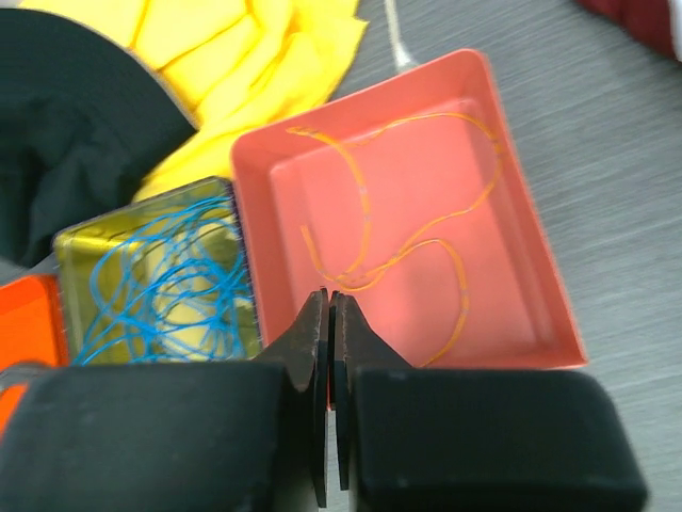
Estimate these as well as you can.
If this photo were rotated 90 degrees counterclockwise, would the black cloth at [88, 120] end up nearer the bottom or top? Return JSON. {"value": "bottom"}
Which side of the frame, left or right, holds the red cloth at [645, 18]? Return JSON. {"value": "right"}
